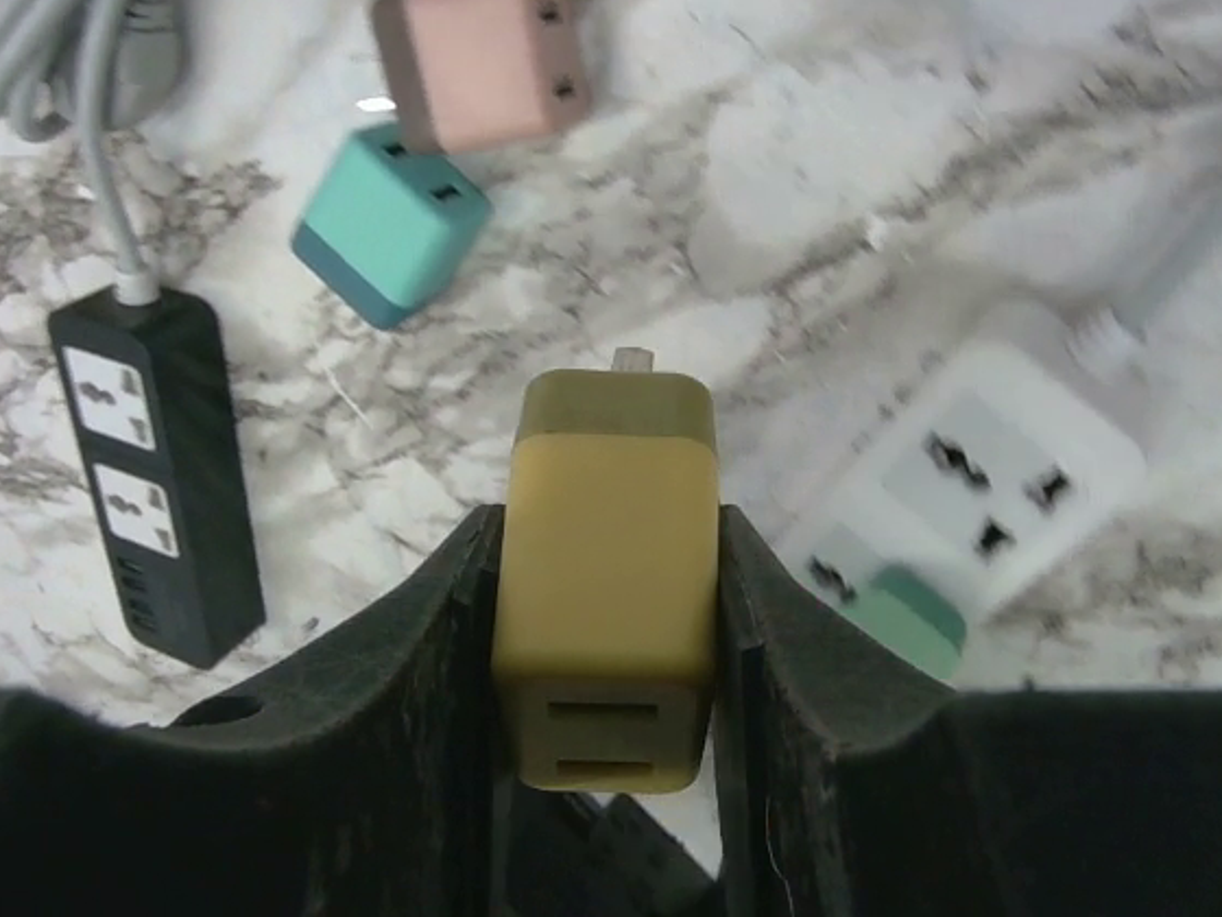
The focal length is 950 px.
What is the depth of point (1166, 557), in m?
0.246
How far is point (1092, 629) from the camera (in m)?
0.263
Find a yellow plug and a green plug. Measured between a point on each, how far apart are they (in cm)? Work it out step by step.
Yellow plug: pixel (612, 555), depth ≈ 11.8 cm
Green plug: pixel (906, 621), depth ≈ 25.8 cm
Gap in the image plane ≈ 8.5 cm
Depth gap = 25.8 - 11.8 = 14.0 cm
Distance = sqrt(gap in the image plane^2 + depth gap^2) = sqrt(8.5^2 + 14.0^2) = 16.4 cm
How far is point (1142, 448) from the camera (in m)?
0.234
